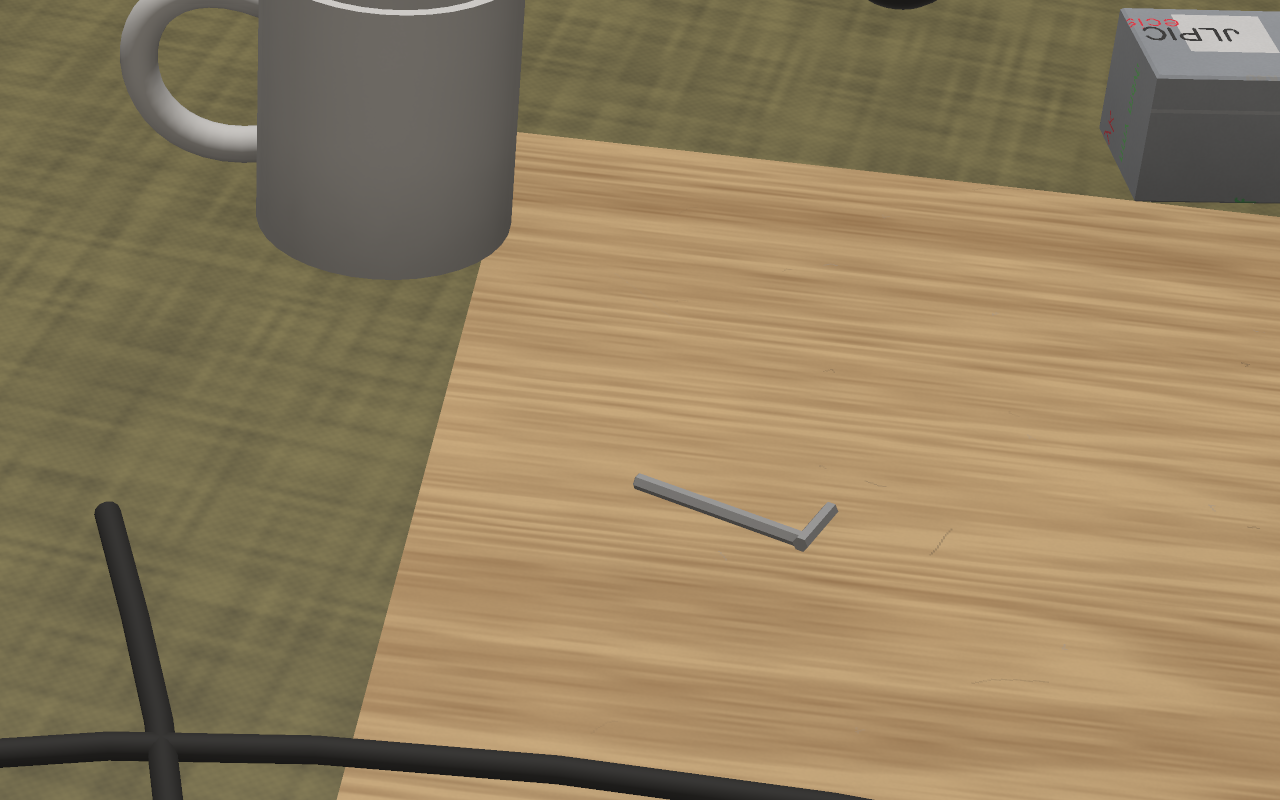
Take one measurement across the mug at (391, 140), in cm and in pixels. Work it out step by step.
Physical size ≈ 9.4 cm
Edges: (167, 140), (515, 140)
Size in pixels = 515 − 167 = 348 px
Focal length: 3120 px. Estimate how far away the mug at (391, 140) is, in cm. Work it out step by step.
Distance = focal length × physical size / size in pixels = 3120 × 9.4 / 348 = 84.3 cm
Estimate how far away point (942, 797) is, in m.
0.663
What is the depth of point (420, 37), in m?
0.787
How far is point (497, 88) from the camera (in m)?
0.811
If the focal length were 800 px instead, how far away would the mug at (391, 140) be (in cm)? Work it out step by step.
Distance = focal length × physical size / size in pixels = 800 × 9.4 / 348 = 21.6 cm
